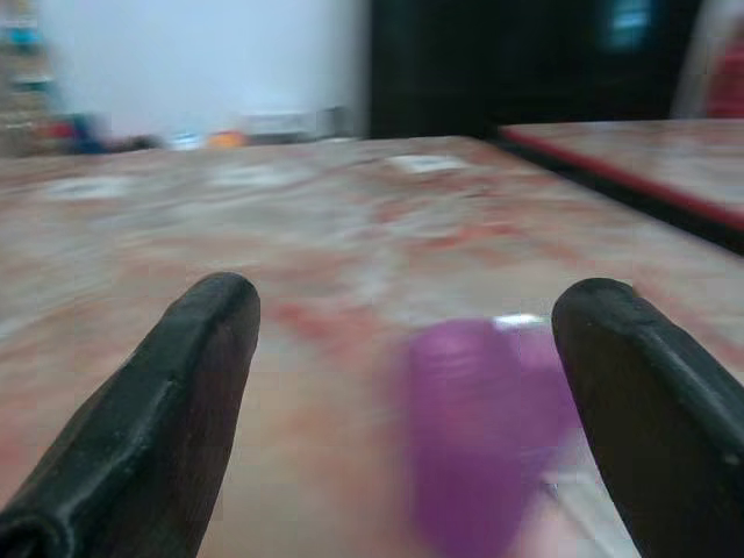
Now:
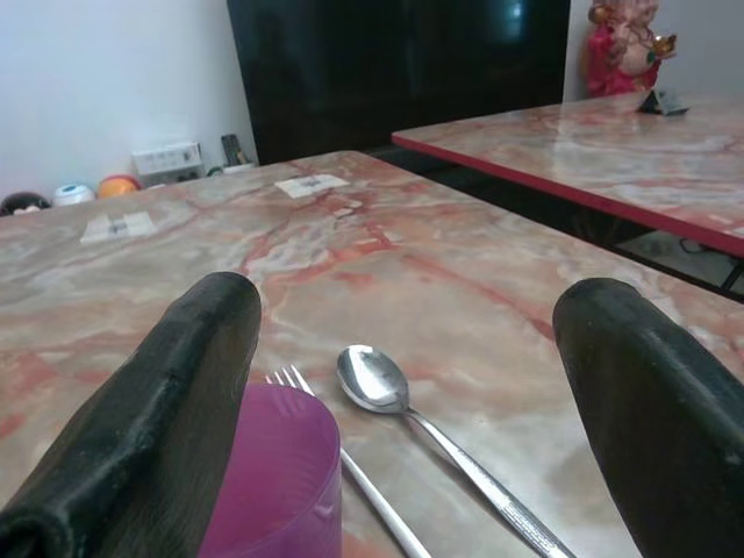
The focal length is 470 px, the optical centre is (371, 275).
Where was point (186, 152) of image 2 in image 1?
[292, 120]
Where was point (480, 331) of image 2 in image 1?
hidden
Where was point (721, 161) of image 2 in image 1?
out of view
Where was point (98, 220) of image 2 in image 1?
[225, 166]
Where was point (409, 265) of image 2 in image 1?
[544, 251]
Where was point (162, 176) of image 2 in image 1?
[268, 137]
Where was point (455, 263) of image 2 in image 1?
[592, 256]
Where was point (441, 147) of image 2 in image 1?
[555, 146]
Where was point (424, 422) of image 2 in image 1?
hidden
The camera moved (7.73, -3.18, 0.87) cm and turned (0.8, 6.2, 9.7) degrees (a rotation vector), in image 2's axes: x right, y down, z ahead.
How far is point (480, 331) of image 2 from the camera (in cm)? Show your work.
Match in image 1: hidden, so can't triangulate
Depth ≈ 36.0 cm
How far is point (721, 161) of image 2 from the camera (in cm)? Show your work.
Match in image 1: out of view, so can't triangulate
Depth ≈ 65.7 cm
